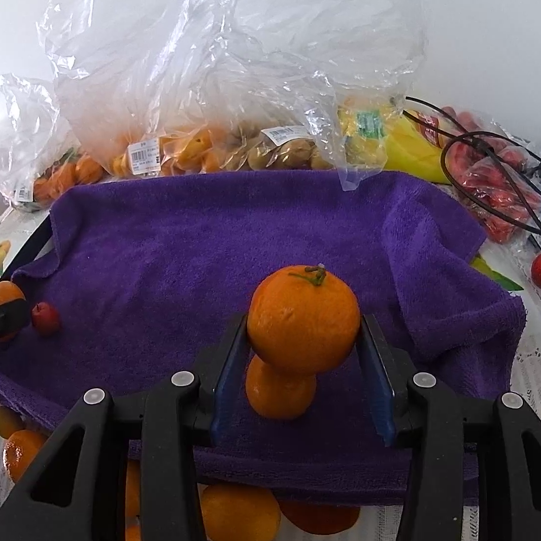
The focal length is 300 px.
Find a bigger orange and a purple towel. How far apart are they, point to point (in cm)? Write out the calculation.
Bigger orange: at (304, 313), depth ≈ 9.7 cm
Purple towel: at (145, 275), depth ≈ 19.8 cm
Offset across the image ≈ 11.4 cm
Depth offset = 19.8 - 9.7 = 10.1 cm
Distance = √(offset across the image² + depth offset²) = √(11.4² + 10.1²) = 15.2 cm
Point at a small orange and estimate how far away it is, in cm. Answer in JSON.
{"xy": [279, 395], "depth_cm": 11.2}
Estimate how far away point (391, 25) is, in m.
0.138
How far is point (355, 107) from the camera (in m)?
0.230
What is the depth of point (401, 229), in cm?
18.8
